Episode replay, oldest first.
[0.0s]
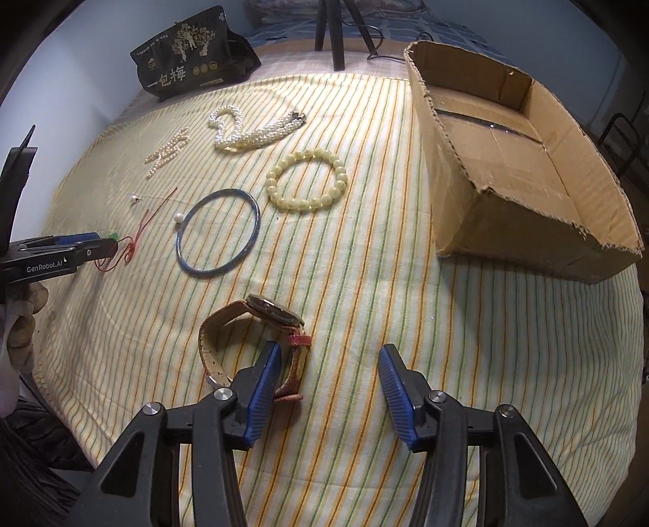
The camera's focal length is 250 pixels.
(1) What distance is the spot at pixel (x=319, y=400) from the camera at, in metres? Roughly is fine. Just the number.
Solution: 0.12
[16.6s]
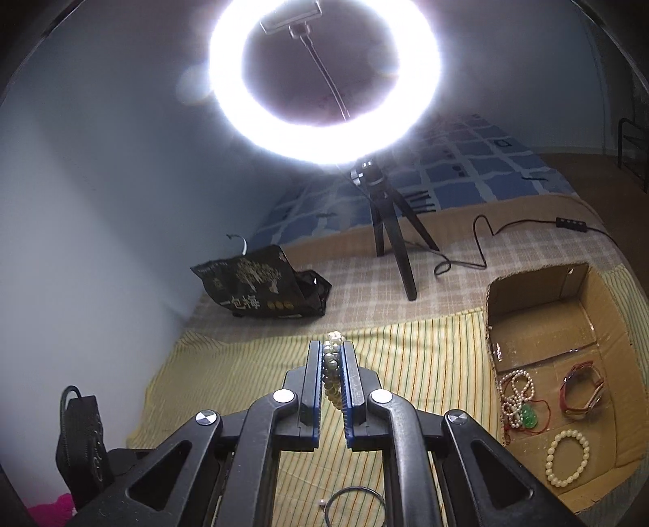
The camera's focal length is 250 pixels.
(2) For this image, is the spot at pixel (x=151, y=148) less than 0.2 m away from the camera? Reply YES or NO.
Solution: NO
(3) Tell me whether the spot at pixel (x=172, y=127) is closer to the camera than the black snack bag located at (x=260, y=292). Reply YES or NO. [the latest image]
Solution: NO
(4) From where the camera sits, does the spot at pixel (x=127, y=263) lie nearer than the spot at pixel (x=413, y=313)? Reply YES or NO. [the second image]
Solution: NO
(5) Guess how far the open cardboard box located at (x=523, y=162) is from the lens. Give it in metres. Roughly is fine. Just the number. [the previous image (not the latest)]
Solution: 0.16
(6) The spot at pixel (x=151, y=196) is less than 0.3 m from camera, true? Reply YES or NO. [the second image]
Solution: NO
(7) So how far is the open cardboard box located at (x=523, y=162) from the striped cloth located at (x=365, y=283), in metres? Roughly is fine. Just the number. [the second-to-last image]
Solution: 0.20
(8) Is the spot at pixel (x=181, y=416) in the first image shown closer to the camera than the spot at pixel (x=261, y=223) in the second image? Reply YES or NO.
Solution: YES
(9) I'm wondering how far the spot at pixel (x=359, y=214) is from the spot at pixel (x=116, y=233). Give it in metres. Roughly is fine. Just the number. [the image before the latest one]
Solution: 0.24
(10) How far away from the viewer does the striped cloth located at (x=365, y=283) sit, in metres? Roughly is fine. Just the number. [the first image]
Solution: 0.14
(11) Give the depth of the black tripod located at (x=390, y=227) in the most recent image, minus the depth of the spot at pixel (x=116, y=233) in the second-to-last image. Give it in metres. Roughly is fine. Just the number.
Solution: 0.15
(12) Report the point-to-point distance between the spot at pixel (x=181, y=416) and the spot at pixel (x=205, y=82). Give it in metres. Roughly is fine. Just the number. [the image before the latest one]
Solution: 0.45
